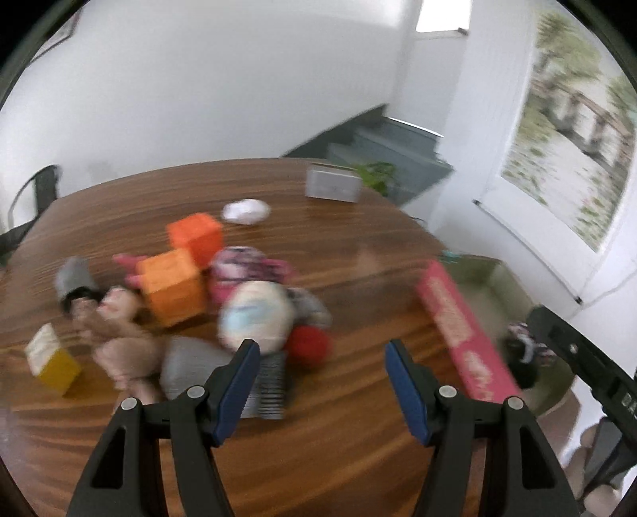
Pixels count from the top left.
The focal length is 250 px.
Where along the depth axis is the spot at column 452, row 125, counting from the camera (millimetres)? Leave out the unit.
1154
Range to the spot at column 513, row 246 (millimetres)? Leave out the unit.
956
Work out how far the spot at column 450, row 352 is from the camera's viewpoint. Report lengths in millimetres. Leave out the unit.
256
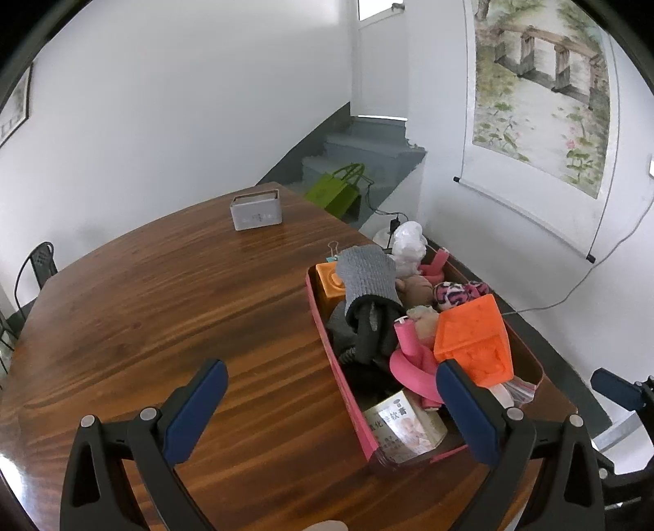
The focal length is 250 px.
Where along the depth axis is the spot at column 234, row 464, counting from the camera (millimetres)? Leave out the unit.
177
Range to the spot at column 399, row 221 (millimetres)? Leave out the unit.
1272
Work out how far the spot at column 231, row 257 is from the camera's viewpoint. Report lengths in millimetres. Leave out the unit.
443
